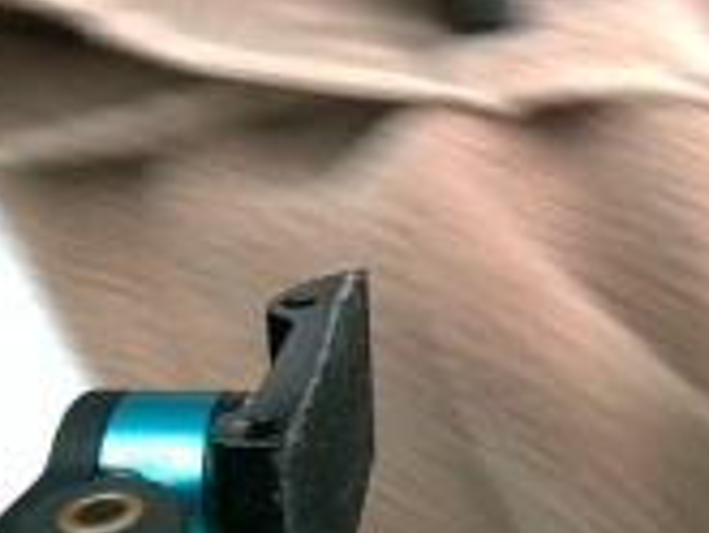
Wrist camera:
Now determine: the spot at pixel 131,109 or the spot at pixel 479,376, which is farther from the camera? The spot at pixel 131,109.
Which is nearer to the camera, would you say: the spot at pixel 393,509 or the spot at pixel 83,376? The spot at pixel 393,509.
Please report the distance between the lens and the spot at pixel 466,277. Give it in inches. 6.3 inches.
